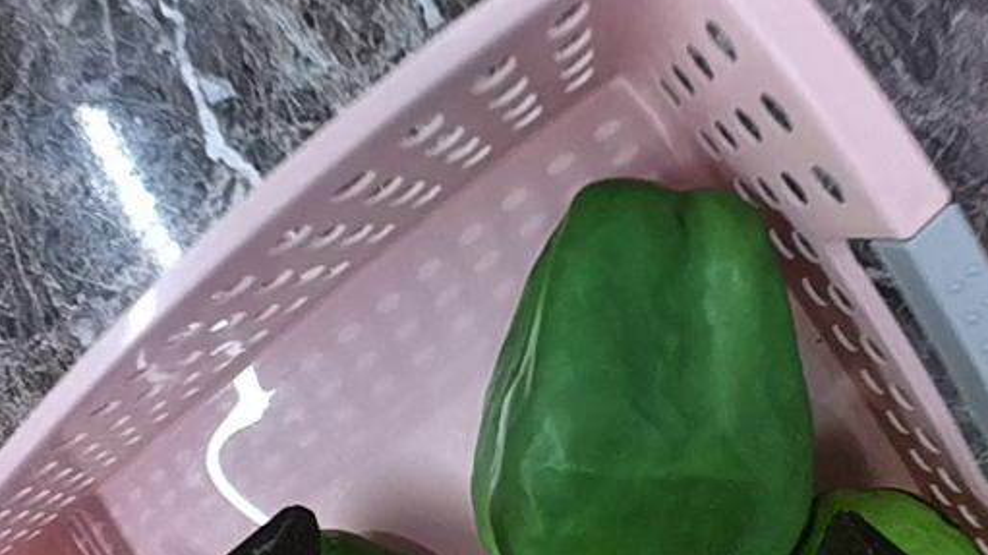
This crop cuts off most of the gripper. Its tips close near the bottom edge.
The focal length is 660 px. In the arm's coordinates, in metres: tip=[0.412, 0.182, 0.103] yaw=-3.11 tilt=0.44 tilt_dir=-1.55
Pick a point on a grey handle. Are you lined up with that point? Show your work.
Grey handle: at (944, 275)
Where the gripper would land: (569, 521)
Offset right in the image ≈ 0.057 m
Offset up in the image ≈ 0.042 m
Image right, in the arm's axes = (cos(yaw), sin(yaw)) = (cos(-3.11), sin(-3.11)) = (-1.000, -0.032)
Image up, in the arm's axes = (-sin(yaw), cos(yaw)) = (0.032, -1.000)
Move = offset right * image right + offset up * image up = 0.057 * (-1.000, -0.032) + 0.042 * (0.032, -1.000) = (-0.056, -0.044) m
Goal = tip + move = (0.412, 0.182) + (-0.056, -0.044) = (0.356, 0.138) m
Distance to move = sqrt((-0.056)^2 + (-0.044)^2) = 0.071 m
Lined up (within 0.02 m)? 0.071 >= 0.02, so no
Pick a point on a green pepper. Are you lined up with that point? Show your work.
Green pepper: at (644, 457)
Where the gripper would land: (569, 521)
Offset right in the image ≈ 0.012 m
Offset up in the image ≈ 0.011 m
Image right, in the arm's axes = (cos(yaw), sin(yaw)) = (cos(-3.11), sin(-3.11)) = (-1.000, -0.032)
Image up, in the arm's axes = (-sin(yaw), cos(yaw)) = (0.032, -1.000)
Move = offset right * image right + offset up * image up = 0.012 * (-1.000, -0.032) + 0.011 * (0.032, -1.000) = (-0.012, -0.011) m
Goal = tip + move = (0.412, 0.182) + (-0.012, -0.011) = (0.400, 0.171) m
Distance to move = sqrt((-0.012)^2 + (-0.011)^2) = 0.016 m
Lined up (within 0.02 m)? 0.016 < 0.02, so yes
